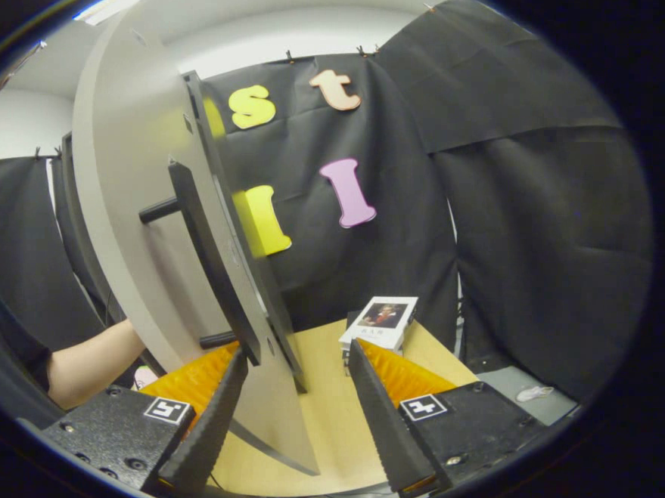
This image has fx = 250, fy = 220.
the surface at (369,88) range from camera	79.6 centimeters
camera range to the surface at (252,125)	77.5 centimeters
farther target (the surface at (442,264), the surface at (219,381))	the surface at (442,264)
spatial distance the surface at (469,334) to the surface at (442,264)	54.6 centimeters
